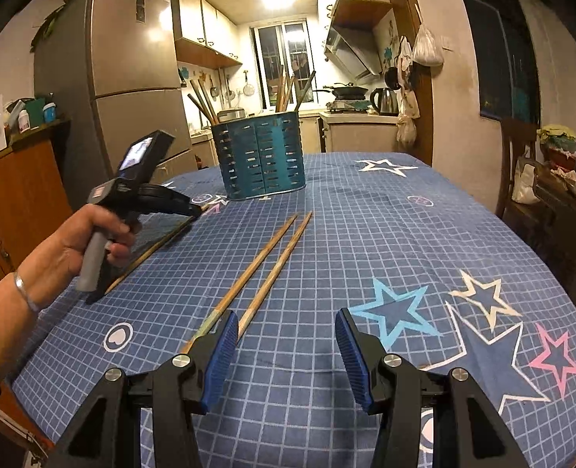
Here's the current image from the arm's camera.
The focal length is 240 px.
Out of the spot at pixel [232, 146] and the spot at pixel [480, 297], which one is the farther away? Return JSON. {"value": "spot at pixel [232, 146]"}
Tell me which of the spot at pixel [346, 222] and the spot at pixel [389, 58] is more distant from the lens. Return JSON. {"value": "spot at pixel [389, 58]"}
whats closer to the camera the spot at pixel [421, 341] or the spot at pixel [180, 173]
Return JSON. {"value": "spot at pixel [421, 341]"}
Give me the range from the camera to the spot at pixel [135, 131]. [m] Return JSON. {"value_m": 0.75}
